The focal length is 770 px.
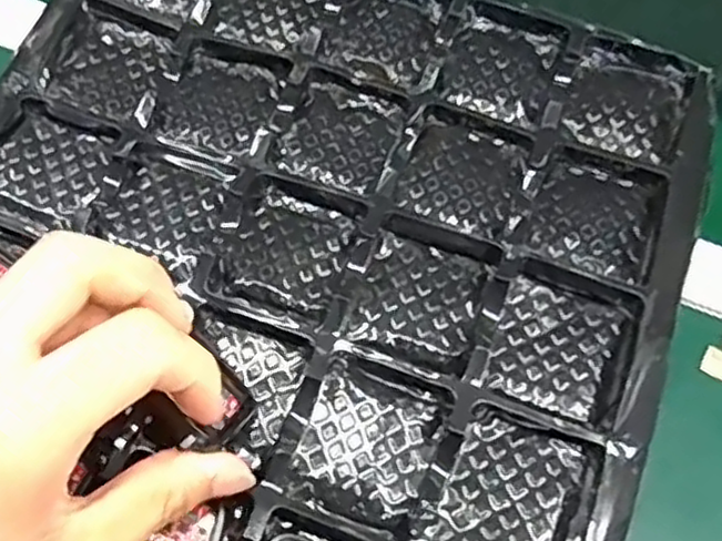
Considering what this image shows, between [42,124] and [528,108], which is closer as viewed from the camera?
[42,124]

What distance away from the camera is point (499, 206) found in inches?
12.12

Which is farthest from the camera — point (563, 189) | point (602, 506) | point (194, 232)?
point (563, 189)

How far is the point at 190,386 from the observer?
202mm

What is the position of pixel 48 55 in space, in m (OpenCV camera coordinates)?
(-0.129, -0.088, 0.308)

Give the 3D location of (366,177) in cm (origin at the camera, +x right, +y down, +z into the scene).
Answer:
(0.1, -3.5, 30.6)

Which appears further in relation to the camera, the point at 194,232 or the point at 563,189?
the point at 563,189

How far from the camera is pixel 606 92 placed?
13.43 inches

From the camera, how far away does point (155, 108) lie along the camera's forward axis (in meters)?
0.310

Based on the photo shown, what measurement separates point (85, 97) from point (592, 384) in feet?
0.731

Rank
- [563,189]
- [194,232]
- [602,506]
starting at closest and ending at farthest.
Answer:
1. [602,506]
2. [194,232]
3. [563,189]

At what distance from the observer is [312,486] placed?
251 mm

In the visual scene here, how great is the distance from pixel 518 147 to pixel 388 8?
85 millimetres

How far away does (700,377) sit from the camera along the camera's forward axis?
423mm

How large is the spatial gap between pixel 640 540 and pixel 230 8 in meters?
0.306

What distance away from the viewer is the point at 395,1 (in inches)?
13.72

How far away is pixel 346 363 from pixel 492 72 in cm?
14.7

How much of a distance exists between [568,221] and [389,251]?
69 millimetres

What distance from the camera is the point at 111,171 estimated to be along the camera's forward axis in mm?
292

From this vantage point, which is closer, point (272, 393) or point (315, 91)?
point (272, 393)

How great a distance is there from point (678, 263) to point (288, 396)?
0.478 ft

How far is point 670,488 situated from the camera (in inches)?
15.39

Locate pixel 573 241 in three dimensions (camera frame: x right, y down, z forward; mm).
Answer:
(76, -10, 302)
